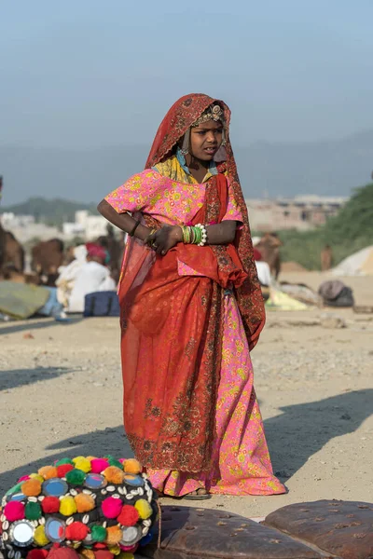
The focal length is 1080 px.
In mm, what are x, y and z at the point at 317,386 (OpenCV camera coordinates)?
(1228, 1000, 10125)

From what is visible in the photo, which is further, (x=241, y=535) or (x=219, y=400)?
(x=219, y=400)

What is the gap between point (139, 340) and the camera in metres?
5.78

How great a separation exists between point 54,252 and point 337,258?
2539cm

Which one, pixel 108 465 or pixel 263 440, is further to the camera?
pixel 263 440

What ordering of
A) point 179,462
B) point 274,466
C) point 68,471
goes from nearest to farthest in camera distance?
point 68,471 < point 179,462 < point 274,466

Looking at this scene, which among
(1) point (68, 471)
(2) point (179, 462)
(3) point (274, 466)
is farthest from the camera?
(3) point (274, 466)

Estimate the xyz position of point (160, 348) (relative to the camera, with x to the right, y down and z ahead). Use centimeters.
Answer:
(-14, 37, 570)

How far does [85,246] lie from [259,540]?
14.2 metres

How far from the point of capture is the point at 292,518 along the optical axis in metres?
4.82

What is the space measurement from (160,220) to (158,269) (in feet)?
0.90

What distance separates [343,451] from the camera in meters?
7.05

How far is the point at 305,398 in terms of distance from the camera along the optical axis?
934cm

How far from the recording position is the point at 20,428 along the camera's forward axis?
759cm

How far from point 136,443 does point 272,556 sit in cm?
156

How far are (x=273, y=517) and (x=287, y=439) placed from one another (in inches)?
99.4

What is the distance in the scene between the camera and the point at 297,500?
18.8 feet

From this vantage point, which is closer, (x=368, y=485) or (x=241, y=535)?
(x=241, y=535)

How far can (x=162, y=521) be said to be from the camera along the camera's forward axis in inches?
186

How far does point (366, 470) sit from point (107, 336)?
8.45 meters

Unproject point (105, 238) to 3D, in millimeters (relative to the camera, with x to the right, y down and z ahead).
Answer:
(-1762, -886, 23609)

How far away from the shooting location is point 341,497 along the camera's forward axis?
19.0 feet

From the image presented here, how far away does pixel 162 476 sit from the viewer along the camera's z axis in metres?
5.61
